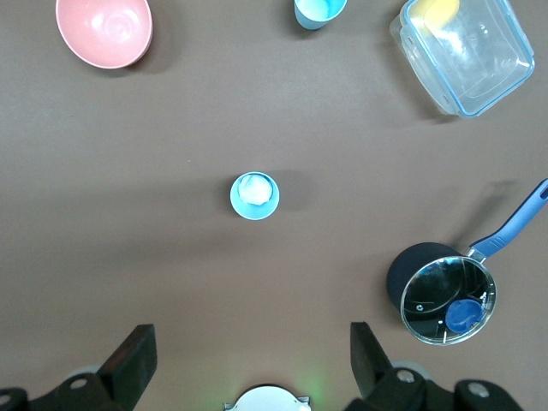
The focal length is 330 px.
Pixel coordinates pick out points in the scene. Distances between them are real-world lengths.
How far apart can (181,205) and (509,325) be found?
2.371 ft

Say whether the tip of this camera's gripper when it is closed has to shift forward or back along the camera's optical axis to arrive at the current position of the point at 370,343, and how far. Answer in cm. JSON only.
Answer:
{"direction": "back", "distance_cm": 3.8}

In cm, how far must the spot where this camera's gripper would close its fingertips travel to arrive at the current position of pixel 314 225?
47.5

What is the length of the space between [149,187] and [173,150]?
82 millimetres

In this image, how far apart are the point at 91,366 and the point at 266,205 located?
0.509 metres

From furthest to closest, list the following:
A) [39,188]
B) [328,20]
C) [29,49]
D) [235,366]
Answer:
[235,366] > [39,188] > [29,49] > [328,20]

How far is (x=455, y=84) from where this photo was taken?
1.779 ft

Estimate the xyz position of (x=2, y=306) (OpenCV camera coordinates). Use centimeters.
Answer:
(-54.0, 19.7, 64.7)

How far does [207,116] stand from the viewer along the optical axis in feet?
1.888

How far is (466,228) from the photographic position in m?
0.642

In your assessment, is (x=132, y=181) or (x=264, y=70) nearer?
(x=264, y=70)

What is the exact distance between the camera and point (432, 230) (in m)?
0.642

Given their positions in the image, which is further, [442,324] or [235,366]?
[235,366]

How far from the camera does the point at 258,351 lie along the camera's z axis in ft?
2.277

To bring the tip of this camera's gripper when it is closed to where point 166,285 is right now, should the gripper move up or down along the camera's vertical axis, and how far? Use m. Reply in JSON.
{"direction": "down", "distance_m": 0.095}

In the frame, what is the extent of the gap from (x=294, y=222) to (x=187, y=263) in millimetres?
220

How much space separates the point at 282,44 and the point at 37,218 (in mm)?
542

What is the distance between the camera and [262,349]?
693 millimetres

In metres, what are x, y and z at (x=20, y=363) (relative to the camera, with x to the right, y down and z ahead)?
(-0.527, 0.324, 0.679)

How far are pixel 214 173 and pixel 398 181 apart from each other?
0.340 m

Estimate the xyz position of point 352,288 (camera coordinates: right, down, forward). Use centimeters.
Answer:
(15.3, 16.5, 66.6)

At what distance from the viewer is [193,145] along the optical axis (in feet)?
1.923

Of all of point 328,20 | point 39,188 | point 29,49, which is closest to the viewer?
point 328,20

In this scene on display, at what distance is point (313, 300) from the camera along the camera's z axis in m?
0.669

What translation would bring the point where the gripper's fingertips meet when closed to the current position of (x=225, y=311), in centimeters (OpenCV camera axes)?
(-9.1, 15.1, 50.4)

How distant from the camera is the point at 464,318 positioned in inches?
21.36

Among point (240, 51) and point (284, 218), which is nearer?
point (240, 51)
